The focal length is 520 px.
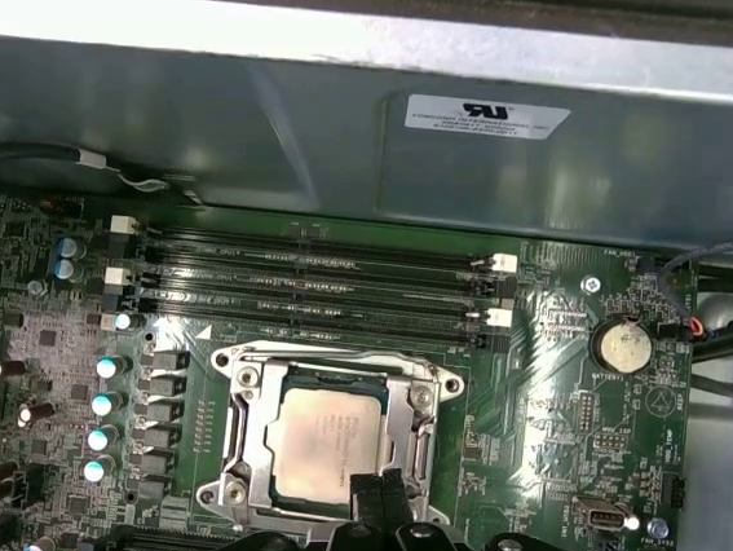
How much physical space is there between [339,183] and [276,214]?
2.20 inches

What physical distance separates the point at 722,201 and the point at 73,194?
230 mm

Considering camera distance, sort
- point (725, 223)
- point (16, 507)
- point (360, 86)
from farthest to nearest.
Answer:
point (16, 507), point (725, 223), point (360, 86)

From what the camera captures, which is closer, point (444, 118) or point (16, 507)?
point (444, 118)

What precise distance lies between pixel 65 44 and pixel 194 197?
0.487 feet

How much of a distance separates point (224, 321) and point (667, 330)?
179 mm

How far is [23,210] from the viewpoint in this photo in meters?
0.211

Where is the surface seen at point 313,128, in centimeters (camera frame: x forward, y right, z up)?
(11.9, -1.2, 3.4)

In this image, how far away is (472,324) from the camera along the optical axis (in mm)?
206

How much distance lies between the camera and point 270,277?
0.208m

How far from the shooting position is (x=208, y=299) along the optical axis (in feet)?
0.682

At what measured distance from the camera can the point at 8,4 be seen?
64 mm

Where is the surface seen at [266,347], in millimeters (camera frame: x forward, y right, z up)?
(207, -40, -29)

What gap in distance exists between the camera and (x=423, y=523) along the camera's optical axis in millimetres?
116

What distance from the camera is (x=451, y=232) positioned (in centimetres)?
21.1

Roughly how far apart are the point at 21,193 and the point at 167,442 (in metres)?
0.109

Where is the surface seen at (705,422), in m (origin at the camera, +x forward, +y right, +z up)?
(0.223, 0.147, -0.064)

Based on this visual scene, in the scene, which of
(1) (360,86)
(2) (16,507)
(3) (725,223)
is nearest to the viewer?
(1) (360,86)

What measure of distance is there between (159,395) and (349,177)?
0.117 metres

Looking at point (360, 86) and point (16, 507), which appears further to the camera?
point (16, 507)

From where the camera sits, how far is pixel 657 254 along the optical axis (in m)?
0.213

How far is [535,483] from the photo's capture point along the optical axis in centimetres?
20.5

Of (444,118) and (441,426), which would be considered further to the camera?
(441,426)
